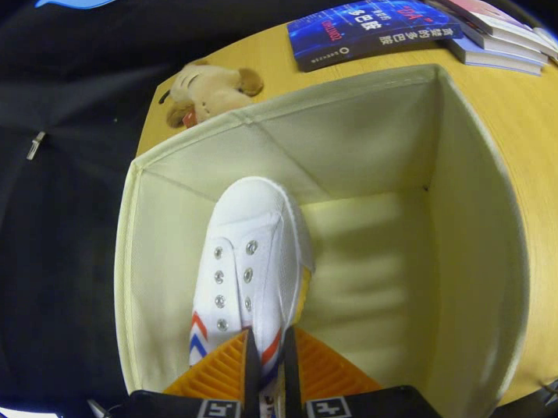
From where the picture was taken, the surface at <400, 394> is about 5.5cm away.
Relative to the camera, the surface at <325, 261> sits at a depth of 25.1cm.
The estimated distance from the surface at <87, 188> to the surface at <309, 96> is 83.4cm.
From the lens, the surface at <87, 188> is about 65.6cm away.
